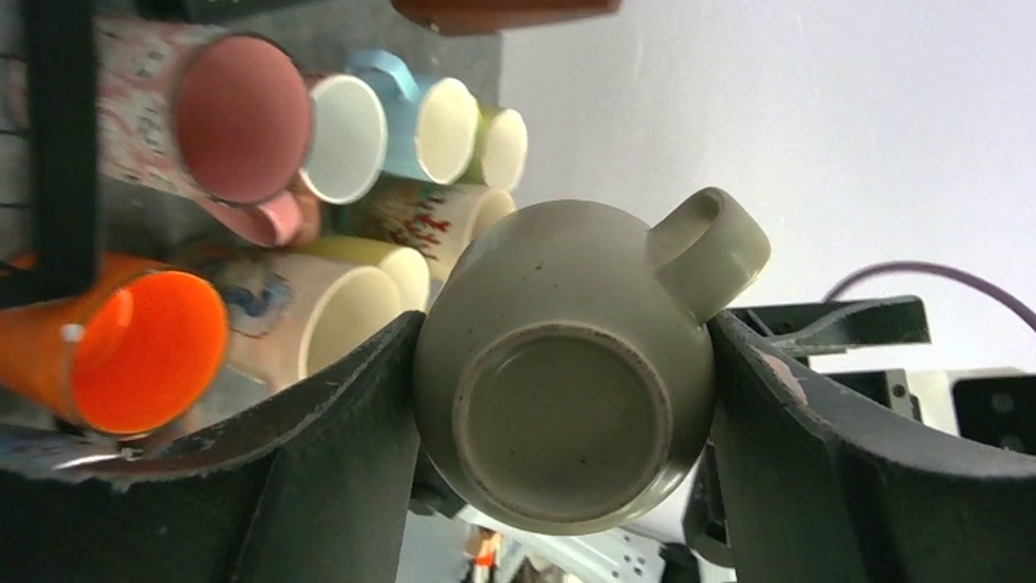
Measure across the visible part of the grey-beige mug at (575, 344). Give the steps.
Physical span ≈ 5.6 cm
Opposite edges: (438, 297), (713, 391)
Apparent span = √((713 - 438)² + (391 - 297)²) = 291 px
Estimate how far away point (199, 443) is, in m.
0.07
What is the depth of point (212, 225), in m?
0.43
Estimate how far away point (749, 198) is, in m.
0.74
